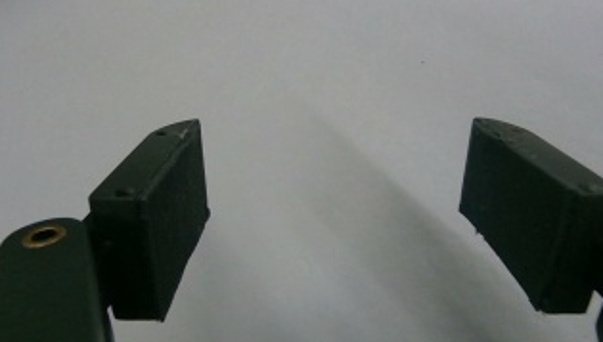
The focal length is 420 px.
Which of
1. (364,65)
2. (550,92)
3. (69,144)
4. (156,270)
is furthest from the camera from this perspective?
(69,144)

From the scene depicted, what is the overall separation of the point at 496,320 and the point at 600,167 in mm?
58

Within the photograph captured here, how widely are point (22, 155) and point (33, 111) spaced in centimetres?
2.5

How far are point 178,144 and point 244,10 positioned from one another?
0.13m

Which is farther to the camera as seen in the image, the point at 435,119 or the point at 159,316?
the point at 435,119

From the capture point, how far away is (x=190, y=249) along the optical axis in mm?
95

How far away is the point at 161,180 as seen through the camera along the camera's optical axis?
78 millimetres

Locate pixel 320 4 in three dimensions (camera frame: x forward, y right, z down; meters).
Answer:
(0.186, 0.009, -0.076)

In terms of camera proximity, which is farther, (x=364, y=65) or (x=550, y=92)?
(x=364, y=65)

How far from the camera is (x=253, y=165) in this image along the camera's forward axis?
0.519ft

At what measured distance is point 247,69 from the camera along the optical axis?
180mm

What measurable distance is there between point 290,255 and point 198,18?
13.0cm

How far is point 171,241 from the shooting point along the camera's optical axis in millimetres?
83

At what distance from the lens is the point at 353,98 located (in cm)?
16.0

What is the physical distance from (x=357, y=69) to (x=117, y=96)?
111 millimetres

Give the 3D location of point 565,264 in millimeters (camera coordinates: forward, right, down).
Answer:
(70, 45, 16)

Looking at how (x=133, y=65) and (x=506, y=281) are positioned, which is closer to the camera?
(x=506, y=281)

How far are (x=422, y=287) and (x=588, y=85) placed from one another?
90 mm

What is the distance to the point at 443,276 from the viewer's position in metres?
0.12

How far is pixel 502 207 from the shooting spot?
8.5 cm

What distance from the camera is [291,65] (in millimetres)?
175

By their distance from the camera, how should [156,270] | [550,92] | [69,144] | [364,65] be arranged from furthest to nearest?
[69,144] → [364,65] → [550,92] → [156,270]

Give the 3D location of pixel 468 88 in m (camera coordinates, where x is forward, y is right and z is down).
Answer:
(0.150, 0.061, -0.030)
